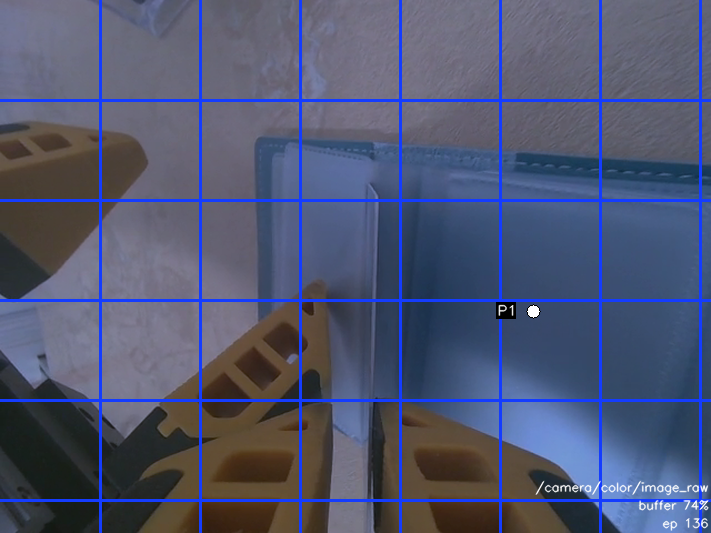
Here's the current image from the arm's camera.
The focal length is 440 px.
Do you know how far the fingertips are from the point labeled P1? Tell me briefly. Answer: Close to 48mm.
